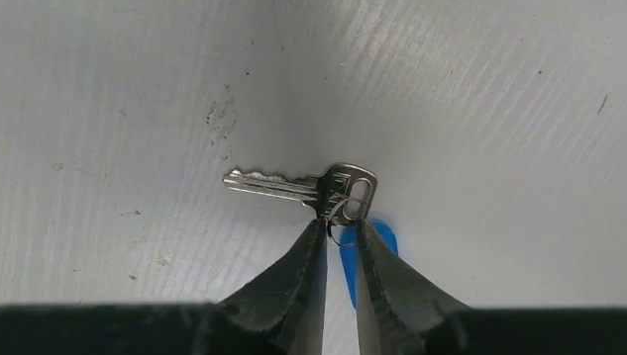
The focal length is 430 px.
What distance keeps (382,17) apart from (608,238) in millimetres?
140

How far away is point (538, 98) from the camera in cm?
14.4

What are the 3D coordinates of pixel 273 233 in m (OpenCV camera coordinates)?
(-0.015, 0.021, 0.162)

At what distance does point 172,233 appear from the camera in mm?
159

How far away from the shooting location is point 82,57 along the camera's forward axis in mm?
128

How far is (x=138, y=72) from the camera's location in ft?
0.432

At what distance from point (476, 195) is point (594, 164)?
0.159ft

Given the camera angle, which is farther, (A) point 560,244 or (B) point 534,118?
(A) point 560,244

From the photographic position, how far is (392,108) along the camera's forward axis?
0.142 metres

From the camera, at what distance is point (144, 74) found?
0.433 ft

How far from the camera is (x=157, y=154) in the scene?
0.473 ft

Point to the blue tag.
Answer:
(388, 235)

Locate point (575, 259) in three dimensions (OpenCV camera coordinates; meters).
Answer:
(0.116, 0.037, 0.181)

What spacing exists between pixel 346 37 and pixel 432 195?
6.7 cm

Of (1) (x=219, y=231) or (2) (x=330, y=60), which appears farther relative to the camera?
(1) (x=219, y=231)

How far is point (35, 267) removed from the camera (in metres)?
0.161

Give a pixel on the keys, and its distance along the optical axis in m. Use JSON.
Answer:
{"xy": [304, 186], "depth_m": 0.152}

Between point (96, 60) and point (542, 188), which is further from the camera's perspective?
point (542, 188)

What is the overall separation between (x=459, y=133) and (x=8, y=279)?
0.172 m
